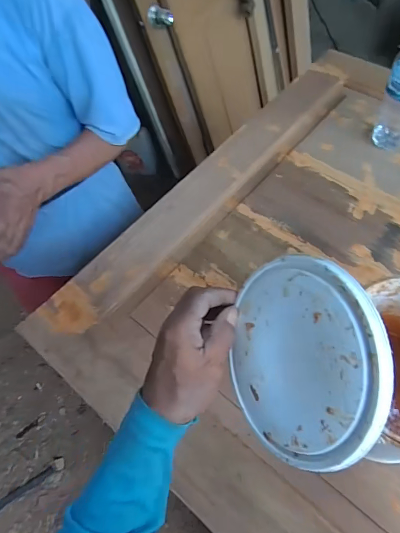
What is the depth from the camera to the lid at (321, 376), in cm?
30.1
